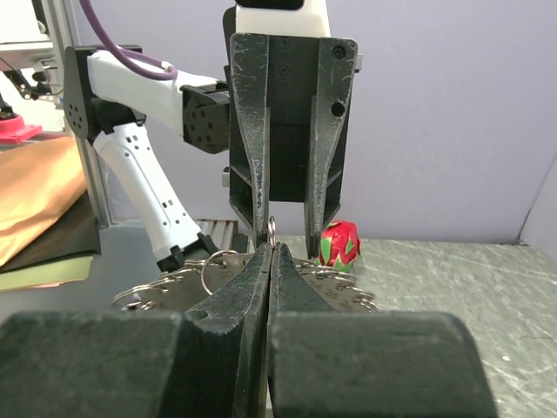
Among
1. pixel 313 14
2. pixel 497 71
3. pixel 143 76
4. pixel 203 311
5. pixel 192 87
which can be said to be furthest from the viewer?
pixel 497 71

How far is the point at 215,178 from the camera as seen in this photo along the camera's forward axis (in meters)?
0.782

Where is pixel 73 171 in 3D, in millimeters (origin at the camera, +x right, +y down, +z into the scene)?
(-523, -87, 839)

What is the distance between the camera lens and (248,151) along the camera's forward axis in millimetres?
179

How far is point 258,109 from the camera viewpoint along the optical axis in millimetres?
187

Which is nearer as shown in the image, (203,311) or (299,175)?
(203,311)

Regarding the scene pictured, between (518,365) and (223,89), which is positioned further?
(518,365)

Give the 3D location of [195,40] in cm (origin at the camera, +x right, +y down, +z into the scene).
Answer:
(-16.8, -31.2, 63.7)

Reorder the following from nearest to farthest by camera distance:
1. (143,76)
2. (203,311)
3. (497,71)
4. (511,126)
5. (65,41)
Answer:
(203,311) → (143,76) → (65,41) → (497,71) → (511,126)

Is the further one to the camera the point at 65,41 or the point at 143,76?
the point at 65,41

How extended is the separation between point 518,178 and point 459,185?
140 mm

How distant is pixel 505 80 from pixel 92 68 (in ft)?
2.427

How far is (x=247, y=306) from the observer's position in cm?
8.1

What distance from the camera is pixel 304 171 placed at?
224 mm

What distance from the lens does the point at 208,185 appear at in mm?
790

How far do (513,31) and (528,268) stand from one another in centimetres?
50.0

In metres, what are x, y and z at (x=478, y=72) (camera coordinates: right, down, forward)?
(0.387, -0.269, 0.678)

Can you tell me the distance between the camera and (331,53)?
0.190m

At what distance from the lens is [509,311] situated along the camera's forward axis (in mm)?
641

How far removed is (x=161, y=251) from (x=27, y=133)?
1.024 m

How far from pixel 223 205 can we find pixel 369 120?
38.3 cm

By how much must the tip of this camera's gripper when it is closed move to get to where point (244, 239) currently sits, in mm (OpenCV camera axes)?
(-87, 55, 646)

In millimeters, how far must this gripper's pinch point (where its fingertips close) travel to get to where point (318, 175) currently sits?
47

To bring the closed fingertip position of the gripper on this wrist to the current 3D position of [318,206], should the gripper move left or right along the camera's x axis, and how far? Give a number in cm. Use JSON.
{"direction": "right", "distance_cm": 2.1}

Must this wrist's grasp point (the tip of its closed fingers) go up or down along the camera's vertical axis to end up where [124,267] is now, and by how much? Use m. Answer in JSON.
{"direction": "down", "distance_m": 0.100}

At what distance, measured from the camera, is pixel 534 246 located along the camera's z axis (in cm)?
84.3

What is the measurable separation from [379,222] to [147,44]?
0.634 m
